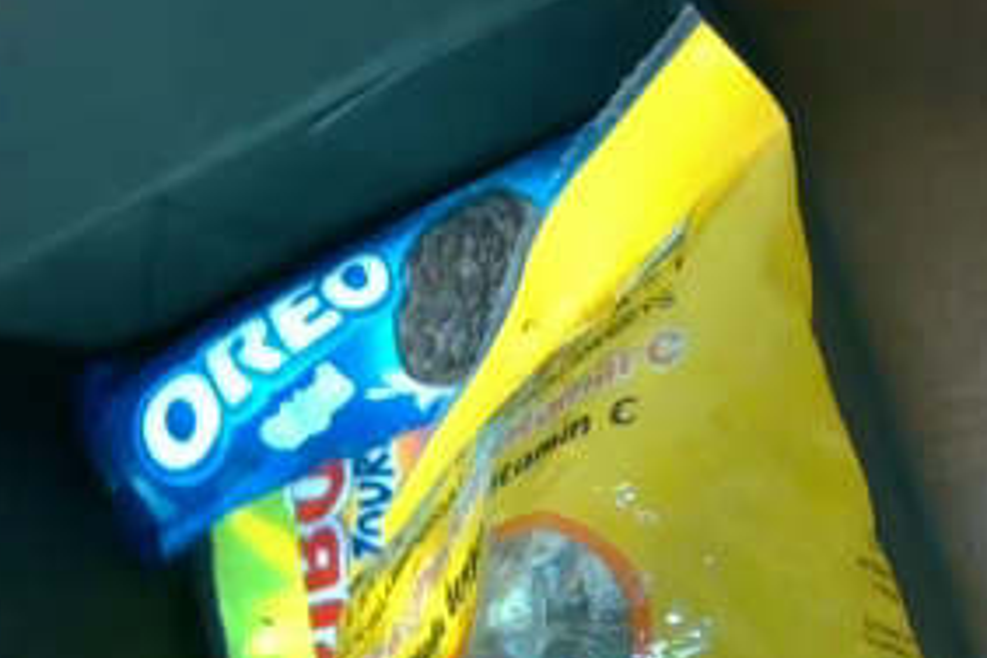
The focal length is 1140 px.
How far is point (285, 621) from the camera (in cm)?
30.3
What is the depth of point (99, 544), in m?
0.29
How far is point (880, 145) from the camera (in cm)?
25.0
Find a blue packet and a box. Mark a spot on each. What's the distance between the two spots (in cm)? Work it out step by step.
Blue packet: at (330, 362), depth ≈ 25.5 cm
Box: at (323, 1), depth ≈ 23.3 cm
Gap across the image ≈ 7.3 cm
Depth gap = 25.5 − 23.3 = 2.2 cm
Straight-line distance = √(gap across the image² + depth gap²) = √(7.3² + 2.2²) = 7.6 cm
